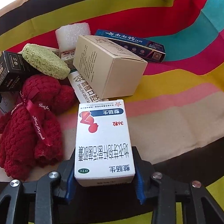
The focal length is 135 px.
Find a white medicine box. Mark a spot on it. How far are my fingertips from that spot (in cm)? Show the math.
Where the fingertips would meet: pixel (106, 158), depth ≈ 12.9 cm
White medicine box: pixel (104, 142), depth ≈ 9.4 cm
Forward = object depth - fingertip depth = 9.4 - 12.9 = -3.5 cm
Right of the fingertips ≈ -0.2 cm
Down from the fingertips ≈ -2.1 cm
Distance = √(forward² + right² + down²) = √((-3.5)² + (-0.2)² + (-2.1)²) = 4.1 cm
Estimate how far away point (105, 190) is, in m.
0.12
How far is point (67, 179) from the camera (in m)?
0.07
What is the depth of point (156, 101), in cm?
18.0
